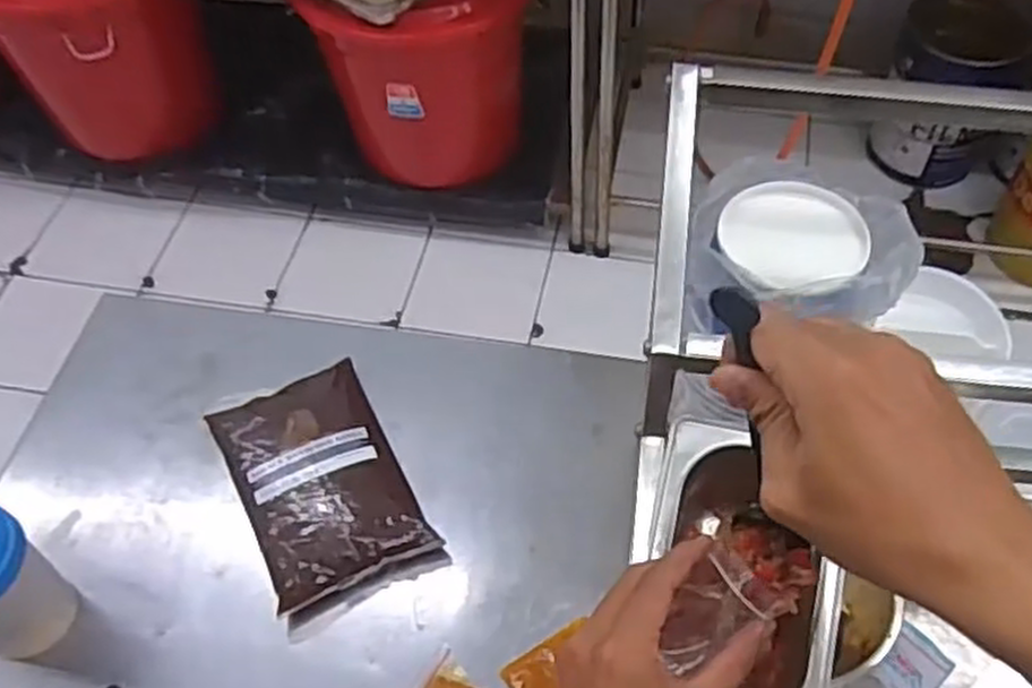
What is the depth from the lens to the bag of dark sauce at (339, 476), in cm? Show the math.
Edges: (284, 385), (366, 589)
Physical size across the line of sight ≈ 19.7 cm
Size in the image = √((366 − 284)² + (589 − 385)²) = 220 px
Focal length ≈ 890 px
Distance from the camera = focal length × physical size / size in the image = 890 × 19.7 / 220 = 79.7 cm
